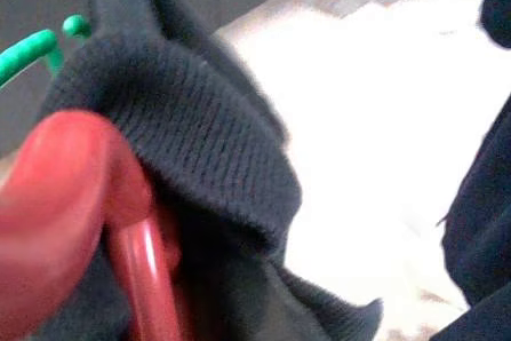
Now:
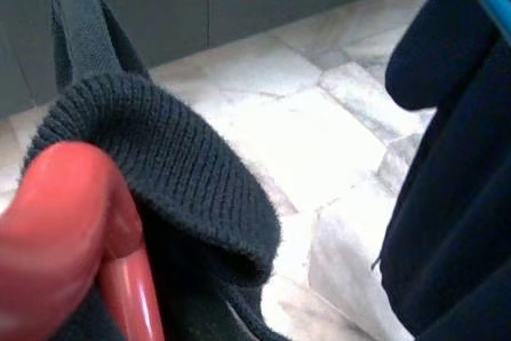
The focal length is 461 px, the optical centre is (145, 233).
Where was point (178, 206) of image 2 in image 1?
moved
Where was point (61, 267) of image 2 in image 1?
moved
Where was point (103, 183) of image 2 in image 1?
moved
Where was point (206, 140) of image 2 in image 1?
on the gripper
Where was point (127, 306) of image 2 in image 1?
moved
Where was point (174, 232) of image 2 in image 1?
on the gripper
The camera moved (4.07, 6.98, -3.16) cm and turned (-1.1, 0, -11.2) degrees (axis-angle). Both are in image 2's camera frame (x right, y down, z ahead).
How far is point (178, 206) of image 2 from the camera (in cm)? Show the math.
Match in image 1: it moved, so can't triangulate
Depth by eye ≈ 7.0 cm
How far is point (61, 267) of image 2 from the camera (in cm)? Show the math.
Match in image 1: it moved, so can't triangulate
Depth by eye ≈ 6.1 cm
